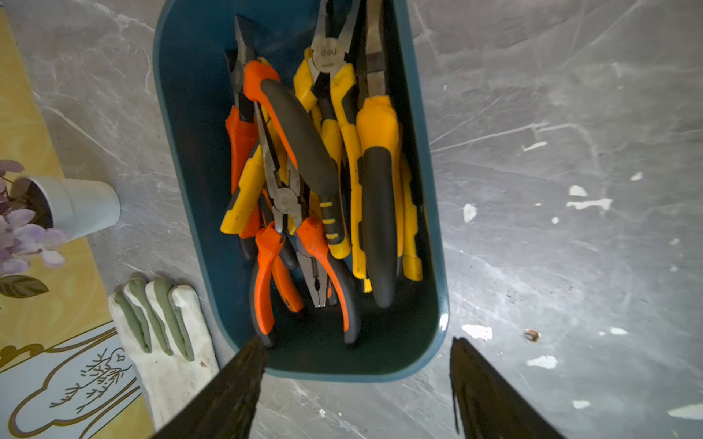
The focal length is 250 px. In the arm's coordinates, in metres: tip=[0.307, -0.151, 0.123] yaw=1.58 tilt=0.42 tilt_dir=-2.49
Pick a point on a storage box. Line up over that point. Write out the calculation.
Storage box: at (182, 113)
Where the gripper would land: (374, 297)
Error right in the image ≈ -0.138 m
Error up in the image ≈ 0.104 m
Image right, in the arm's axes = (cos(yaw), sin(yaw)) = (cos(1.58), sin(1.58)) = (-0.009, 1.000)
Image up, in the arm's axes = (-sin(yaw), cos(yaw)) = (-1.000, -0.009)
Move = error right × image right + error up × image up = -0.138 × (-0.009, 1.000) + 0.104 × (-1.000, -0.009) = (-0.103, -0.139) m
New position = tip + move = (0.307, -0.151) + (-0.103, -0.139) = (0.204, -0.290) m
Distance to move = √((-0.103)² + (-0.139)²) = 0.173 m
Already lined up (within 0.02 m)? 0.173 ≥ 0.02, so no
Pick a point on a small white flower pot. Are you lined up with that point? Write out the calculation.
Small white flower pot: at (80, 205)
Where the gripper would land: (374, 297)
Error right in the image ≈ -0.311 m
Error up in the image ≈ 0.037 m
Image right, in the arm's axes = (cos(yaw), sin(yaw)) = (cos(1.58), sin(1.58)) = (-0.009, 1.000)
Image up, in the arm's axes = (-sin(yaw), cos(yaw)) = (-1.000, -0.009)
Move = error right × image right + error up × image up = -0.311 × (-0.009, 1.000) + 0.037 × (-1.000, -0.009) = (-0.034, -0.311) m
New position = tip + move = (0.307, -0.151) + (-0.034, -0.311) = (0.273, -0.462) m
Distance to move = √((-0.034)² + (-0.311)²) = 0.313 m
Lined up (within 0.02 m)? 0.313 ≥ 0.02, so no
